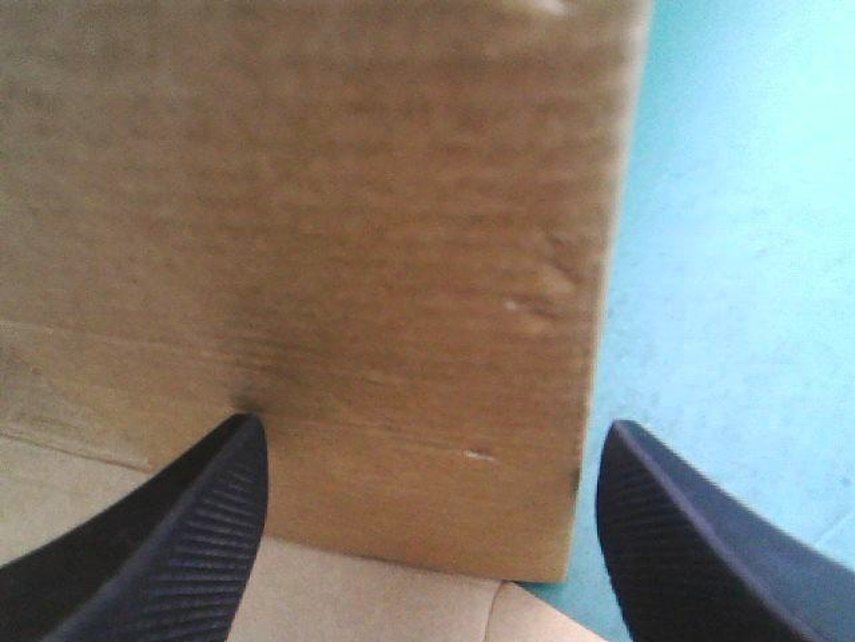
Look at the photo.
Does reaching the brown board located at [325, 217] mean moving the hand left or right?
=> I'd say left.
